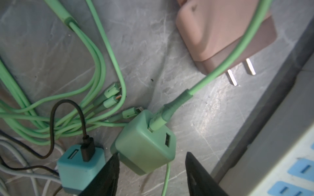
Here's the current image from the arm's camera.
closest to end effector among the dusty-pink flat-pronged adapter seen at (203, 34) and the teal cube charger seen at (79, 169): the teal cube charger
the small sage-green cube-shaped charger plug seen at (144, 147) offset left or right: left 0.6 cm
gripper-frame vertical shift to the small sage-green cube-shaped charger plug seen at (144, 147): up 1.9 cm
